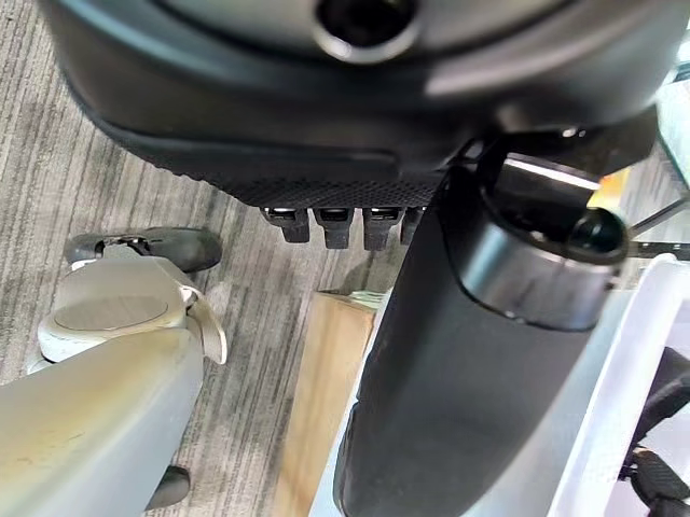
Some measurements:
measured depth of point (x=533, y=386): 0.06 meters.
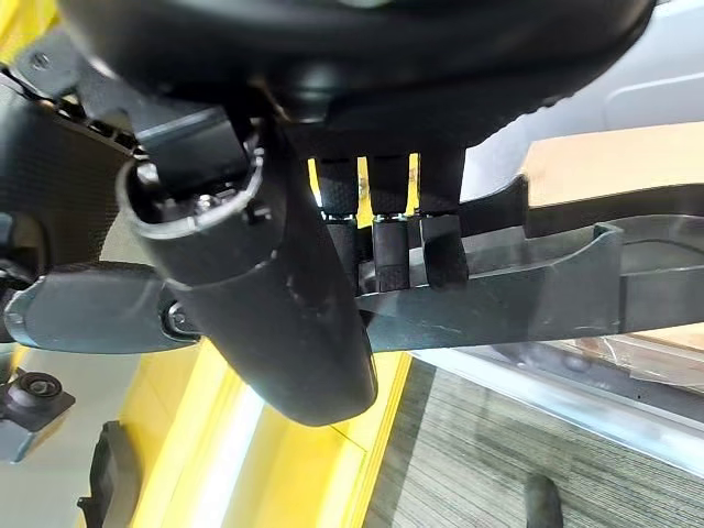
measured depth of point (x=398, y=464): 0.90 meters.
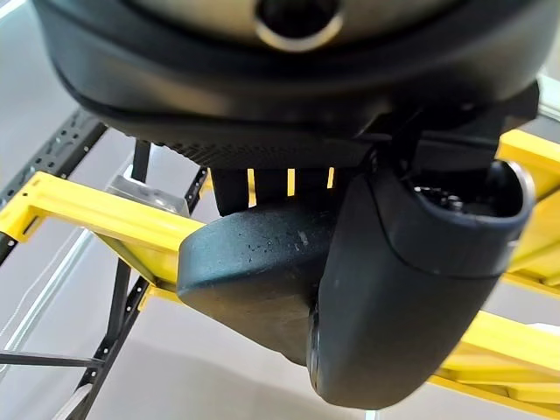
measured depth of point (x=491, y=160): 0.06 meters.
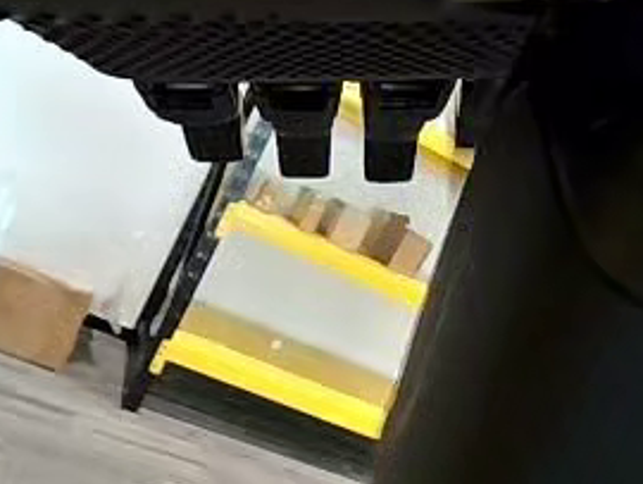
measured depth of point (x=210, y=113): 0.12 meters.
